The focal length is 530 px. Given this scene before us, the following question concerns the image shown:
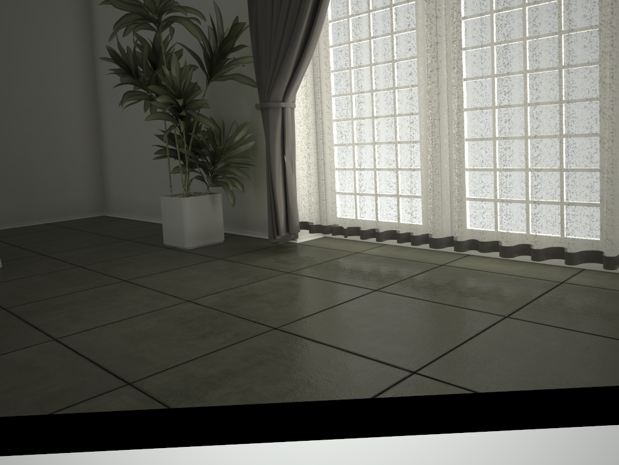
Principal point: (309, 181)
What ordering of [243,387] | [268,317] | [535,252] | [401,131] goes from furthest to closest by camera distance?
[401,131], [535,252], [268,317], [243,387]

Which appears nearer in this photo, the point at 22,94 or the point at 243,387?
the point at 243,387

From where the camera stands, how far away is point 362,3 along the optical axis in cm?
305

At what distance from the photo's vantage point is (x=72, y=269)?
3193mm

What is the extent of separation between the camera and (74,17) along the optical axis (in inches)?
218

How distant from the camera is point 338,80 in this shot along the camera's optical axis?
325 cm

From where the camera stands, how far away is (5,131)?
5097 mm

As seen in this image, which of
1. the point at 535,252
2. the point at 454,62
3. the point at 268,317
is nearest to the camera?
the point at 268,317

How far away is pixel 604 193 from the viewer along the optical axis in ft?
7.56

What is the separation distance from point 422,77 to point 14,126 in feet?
13.6

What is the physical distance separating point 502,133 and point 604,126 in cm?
42

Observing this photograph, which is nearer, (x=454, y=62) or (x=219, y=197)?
(x=454, y=62)

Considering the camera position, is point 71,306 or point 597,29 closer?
point 597,29

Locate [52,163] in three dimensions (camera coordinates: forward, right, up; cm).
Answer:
(541, -260, 18)

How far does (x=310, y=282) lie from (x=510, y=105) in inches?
49.8

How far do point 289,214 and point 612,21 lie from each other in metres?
2.00

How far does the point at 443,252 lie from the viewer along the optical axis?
3168mm

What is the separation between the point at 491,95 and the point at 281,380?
5.68 feet

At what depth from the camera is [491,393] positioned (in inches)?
64.3

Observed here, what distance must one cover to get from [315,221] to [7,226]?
338cm

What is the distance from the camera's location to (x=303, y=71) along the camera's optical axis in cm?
325

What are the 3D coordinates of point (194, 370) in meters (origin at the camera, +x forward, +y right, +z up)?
(1.66, -0.36, -0.59)

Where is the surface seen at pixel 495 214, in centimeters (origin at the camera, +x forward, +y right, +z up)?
(265, 92, -16)
